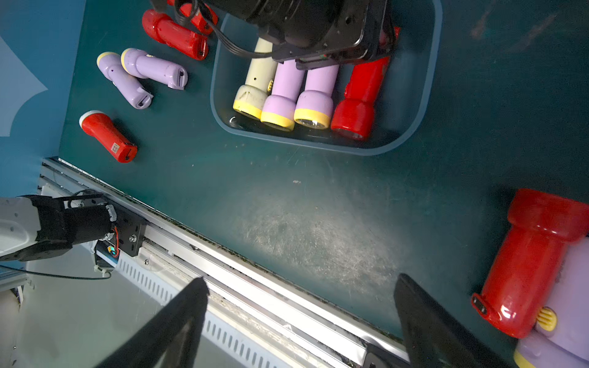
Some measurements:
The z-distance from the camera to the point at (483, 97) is 0.222 m.
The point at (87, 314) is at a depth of 0.441 m.
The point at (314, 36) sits 0.155 m from the camera.
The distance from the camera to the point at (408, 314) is 0.085 m.
